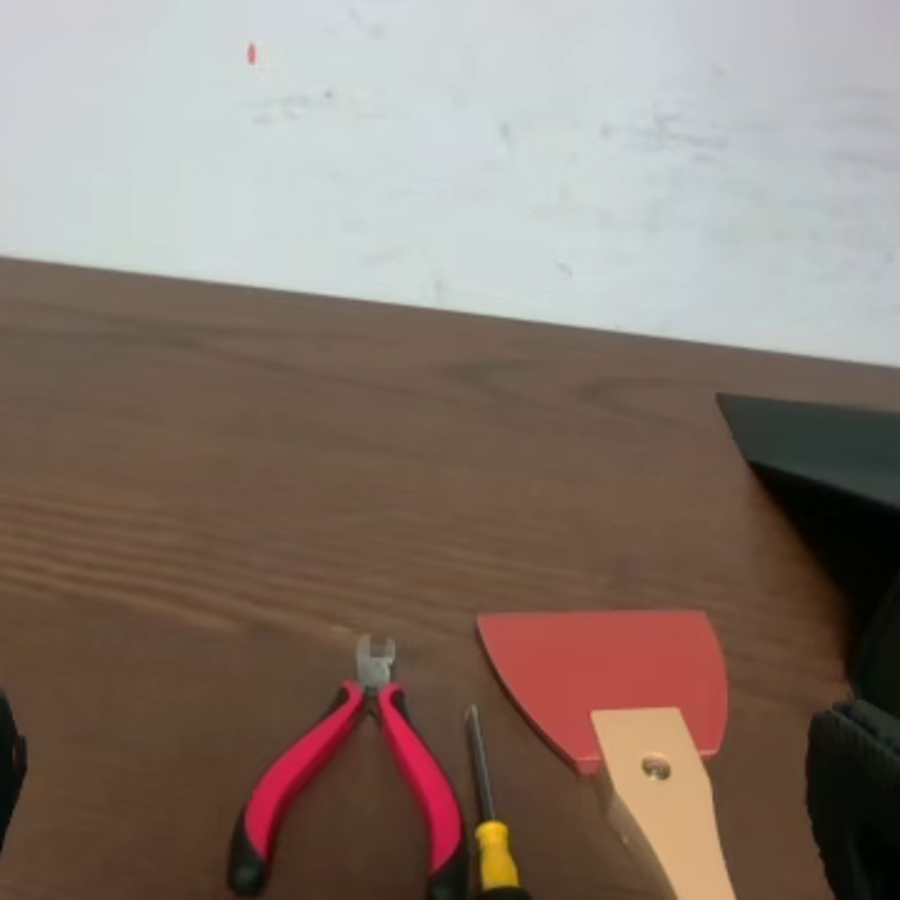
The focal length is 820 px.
Q: Where is the orange scraper near (616, 683) left-right relative to the gripper fingers, and how far in centimeters? Answer in JSON. Positive means right.
A: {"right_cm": 7.4}
Q: How far does the hand have to reach forward to get level with the orange scraper near (616, 683) in centimeters? Answer in JSON.
A: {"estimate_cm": 16.6}
